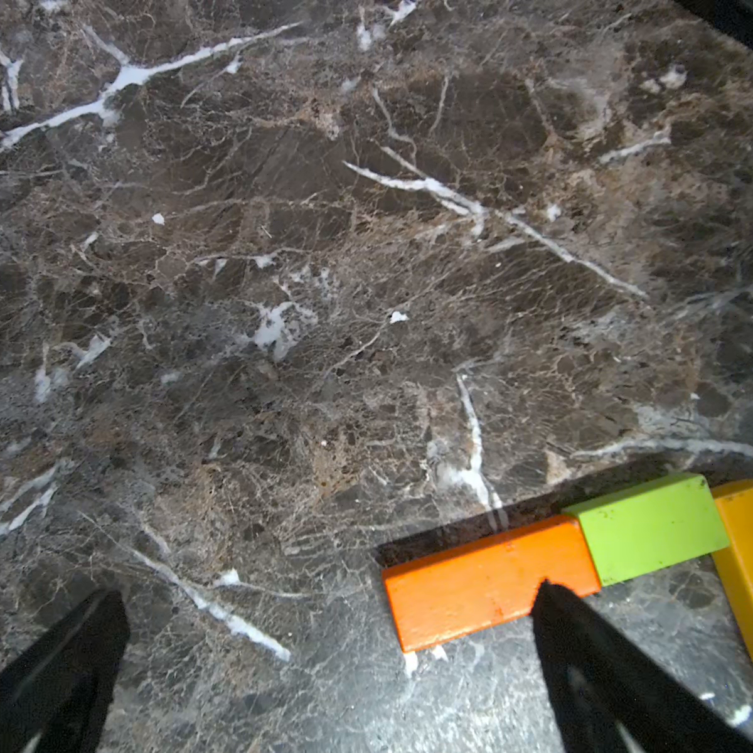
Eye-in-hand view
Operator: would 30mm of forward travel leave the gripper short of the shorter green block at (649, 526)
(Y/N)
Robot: Y
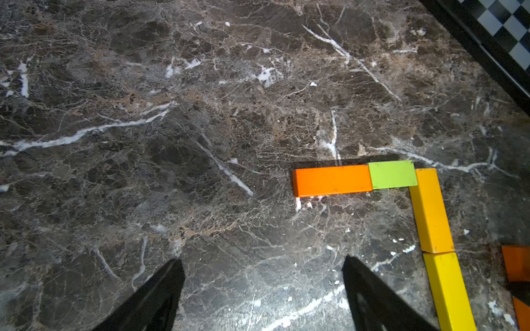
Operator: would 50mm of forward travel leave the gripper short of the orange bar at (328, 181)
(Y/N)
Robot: Y
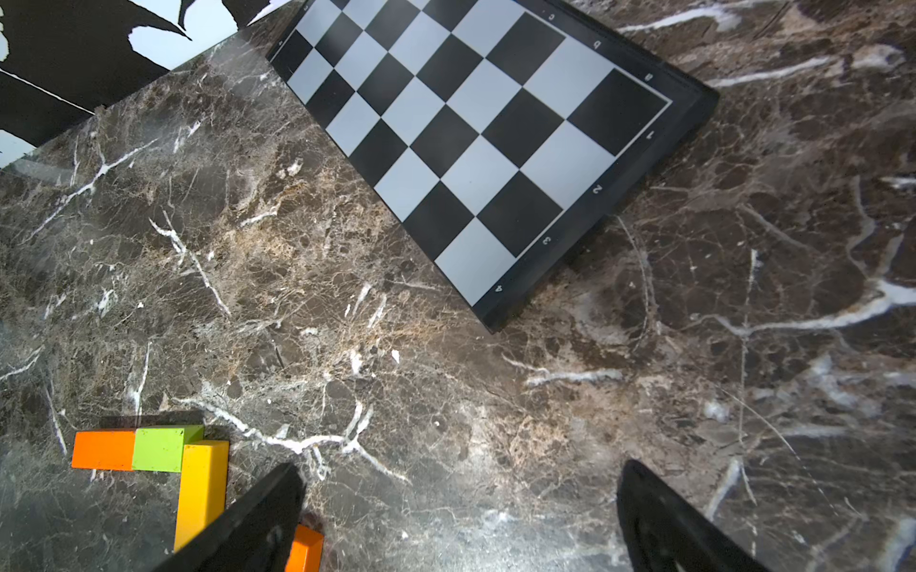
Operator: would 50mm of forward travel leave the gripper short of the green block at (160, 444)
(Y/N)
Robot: Y
